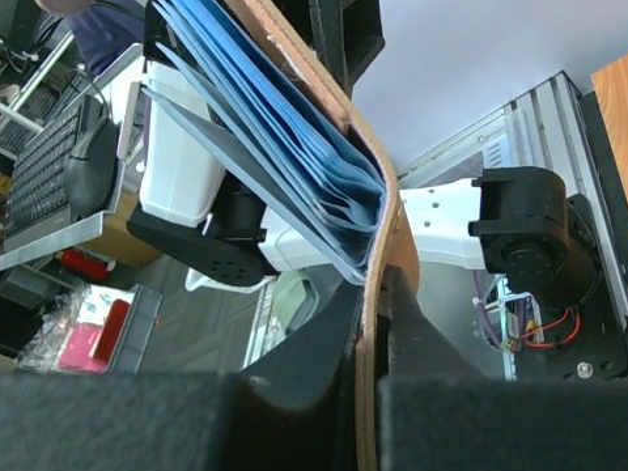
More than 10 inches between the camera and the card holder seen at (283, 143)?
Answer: no
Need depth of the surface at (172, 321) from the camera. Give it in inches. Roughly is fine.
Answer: 136 inches
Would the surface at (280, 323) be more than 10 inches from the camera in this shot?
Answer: yes
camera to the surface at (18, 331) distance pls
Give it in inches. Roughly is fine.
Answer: 164 inches
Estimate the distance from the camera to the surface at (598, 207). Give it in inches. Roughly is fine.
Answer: 21 inches
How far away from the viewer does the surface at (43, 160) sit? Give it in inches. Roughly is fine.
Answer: 28 inches
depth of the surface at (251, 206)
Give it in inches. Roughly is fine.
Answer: 20 inches
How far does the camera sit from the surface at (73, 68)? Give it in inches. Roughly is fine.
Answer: 176 inches
